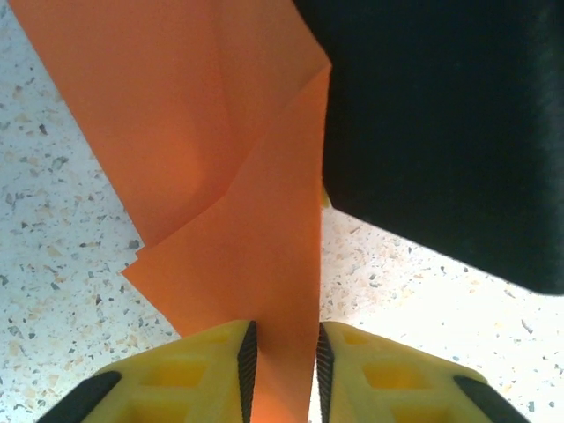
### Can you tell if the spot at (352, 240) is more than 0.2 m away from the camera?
Nope.

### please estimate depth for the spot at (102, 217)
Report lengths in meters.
About 0.115 m.

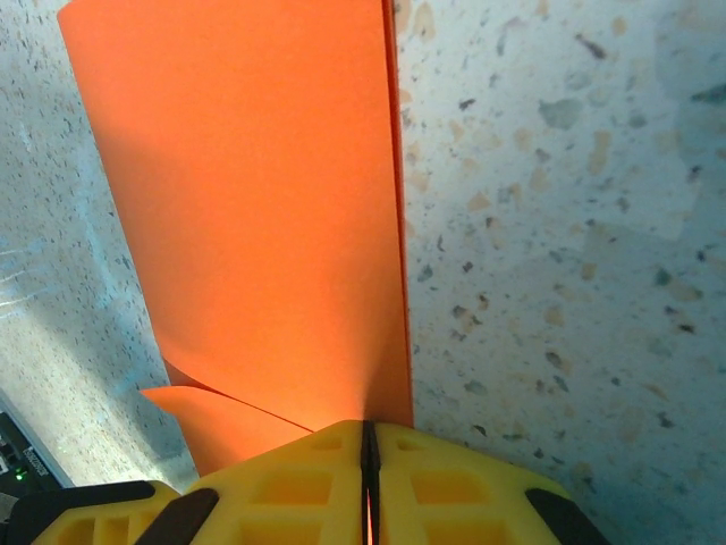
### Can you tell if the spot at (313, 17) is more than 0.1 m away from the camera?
Nope.

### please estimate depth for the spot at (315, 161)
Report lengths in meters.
About 0.078 m.

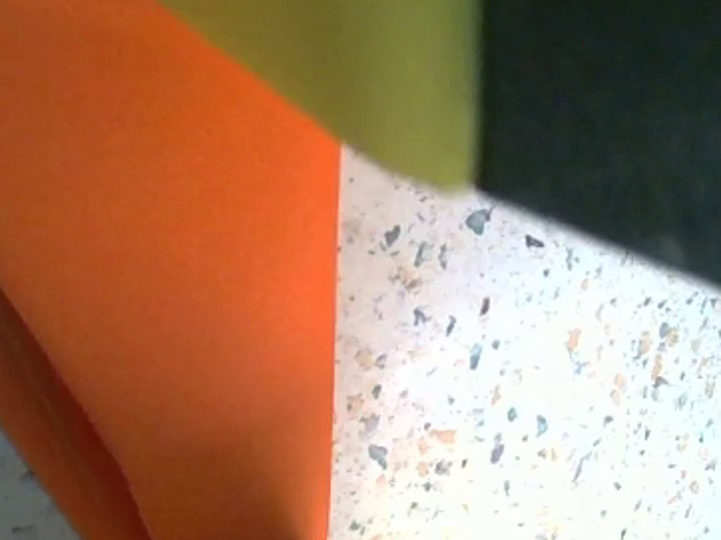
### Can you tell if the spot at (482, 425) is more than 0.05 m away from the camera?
Yep.

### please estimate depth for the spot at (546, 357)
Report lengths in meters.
About 0.117 m.

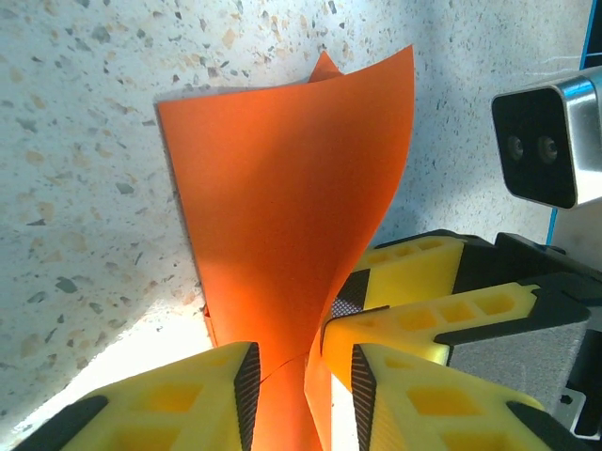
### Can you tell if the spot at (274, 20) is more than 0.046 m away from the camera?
Yep.

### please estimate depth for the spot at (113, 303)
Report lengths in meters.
About 0.094 m.

